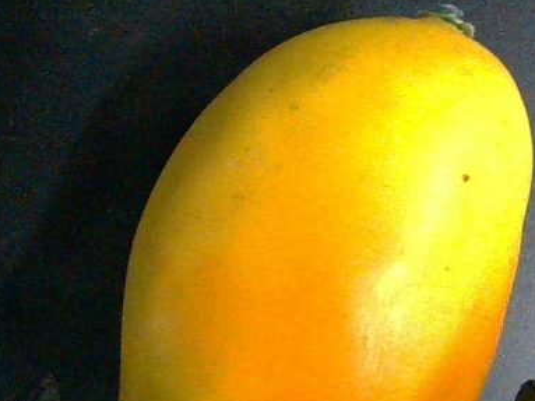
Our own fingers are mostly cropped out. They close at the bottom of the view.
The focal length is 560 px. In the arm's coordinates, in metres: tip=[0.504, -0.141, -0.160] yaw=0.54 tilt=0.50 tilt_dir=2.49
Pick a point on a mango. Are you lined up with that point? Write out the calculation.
Mango: pixel (323, 309)
Where the gripper would land: (282, 396)
Error right in the picture ≈ 0.008 m
Error up in the picture ≈ 0.020 m
Picture right, in the arm's axes = (cos(yaw), sin(yaw)) = (cos(0.54), sin(0.54)) = (0.858, 0.514)
Picture up, in the arm's axes = (-sin(yaw), cos(yaw)) = (-0.514, 0.858)
Move = error right · picture right + error up · picture up = 0.008 · (0.858, 0.514) + 0.020 · (-0.514, 0.858) = (-0.003, 0.021) m
New position = tip + move = (0.504, -0.141) + (-0.003, 0.021) = (0.501, -0.120) m
Distance to move = √((-0.003)² + 0.021²) = 0.021 m
Lined up (within 0.02 m)? 0.021 ≥ 0.02, so no
